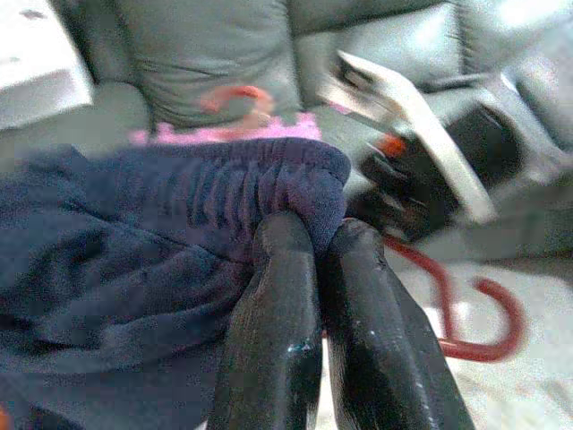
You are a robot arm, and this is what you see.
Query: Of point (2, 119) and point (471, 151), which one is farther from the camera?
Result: point (2, 119)
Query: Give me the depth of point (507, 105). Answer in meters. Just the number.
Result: 0.176
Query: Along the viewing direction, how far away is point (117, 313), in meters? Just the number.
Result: 0.122
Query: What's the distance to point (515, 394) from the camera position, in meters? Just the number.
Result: 0.759
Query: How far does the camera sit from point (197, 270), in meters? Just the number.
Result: 0.118
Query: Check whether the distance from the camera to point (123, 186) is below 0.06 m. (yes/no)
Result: No
